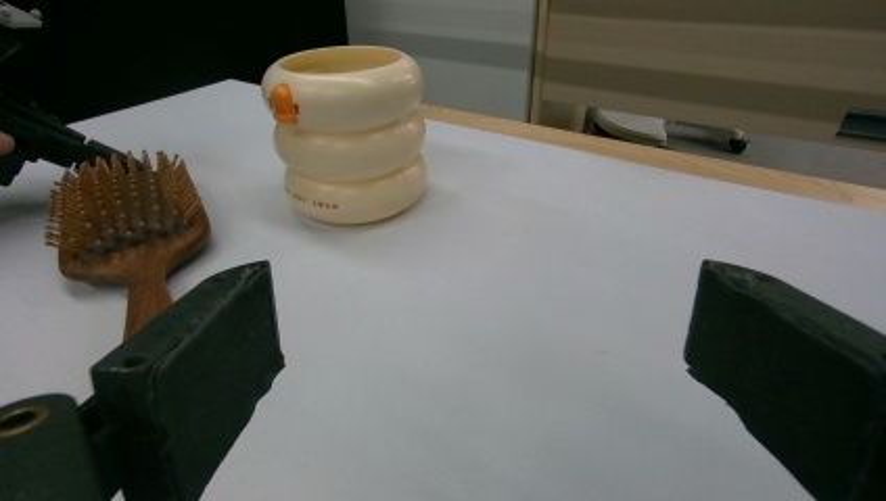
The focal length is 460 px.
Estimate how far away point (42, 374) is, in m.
0.209
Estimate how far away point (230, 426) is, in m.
0.073
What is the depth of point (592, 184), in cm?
35.3
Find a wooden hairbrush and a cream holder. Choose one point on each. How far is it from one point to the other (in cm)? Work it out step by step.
Wooden hairbrush: at (128, 226), depth ~ 27.0 cm
Cream holder: at (339, 90), depth ~ 25.8 cm
Difference across the image ~ 15.0 cm
Depth difference = 27.0 - 25.8 = 1.2 cm
Total distance = sqrt(difference across the image**2 + depth difference**2) = sqrt(15.0**2 + 1.2**2) = 15.0 cm
